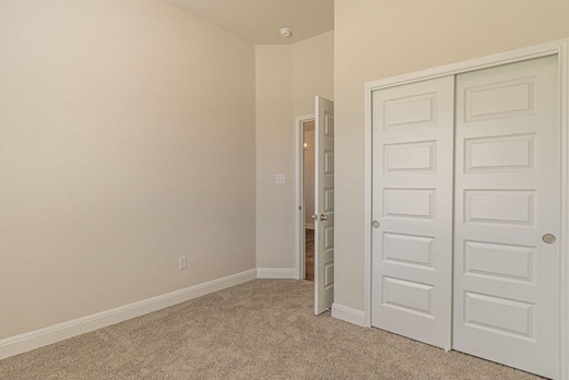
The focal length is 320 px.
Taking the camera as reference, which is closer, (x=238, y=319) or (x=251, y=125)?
(x=238, y=319)

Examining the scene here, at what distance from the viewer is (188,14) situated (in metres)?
3.39

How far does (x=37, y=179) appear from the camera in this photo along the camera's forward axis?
2336 millimetres

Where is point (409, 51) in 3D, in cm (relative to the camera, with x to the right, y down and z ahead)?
(98, -109, 259)

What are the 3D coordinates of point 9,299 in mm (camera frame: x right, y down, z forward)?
(-2003, 797, 2231)

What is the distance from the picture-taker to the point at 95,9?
2630 millimetres

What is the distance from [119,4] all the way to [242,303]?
3.10 meters

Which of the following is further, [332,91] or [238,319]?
[332,91]

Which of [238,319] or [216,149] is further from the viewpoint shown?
[216,149]

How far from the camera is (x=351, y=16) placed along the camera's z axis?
288 cm

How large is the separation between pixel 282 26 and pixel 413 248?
2.82 meters

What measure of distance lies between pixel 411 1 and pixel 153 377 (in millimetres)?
3287

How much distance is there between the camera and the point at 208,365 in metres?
2.19

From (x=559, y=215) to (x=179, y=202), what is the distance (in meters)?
3.07

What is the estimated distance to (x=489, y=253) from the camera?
7.63 ft

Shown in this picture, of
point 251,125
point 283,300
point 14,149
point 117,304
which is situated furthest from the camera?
point 251,125

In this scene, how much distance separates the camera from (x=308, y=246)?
253 inches

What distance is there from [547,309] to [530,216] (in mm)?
576

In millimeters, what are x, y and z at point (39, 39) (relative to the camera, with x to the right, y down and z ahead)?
(-1873, -1149, 2318)

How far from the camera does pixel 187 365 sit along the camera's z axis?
218 cm

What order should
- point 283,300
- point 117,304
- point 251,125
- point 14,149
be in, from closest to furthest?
1. point 14,149
2. point 117,304
3. point 283,300
4. point 251,125

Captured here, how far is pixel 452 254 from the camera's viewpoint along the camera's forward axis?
246 centimetres

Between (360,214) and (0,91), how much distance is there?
2934 mm
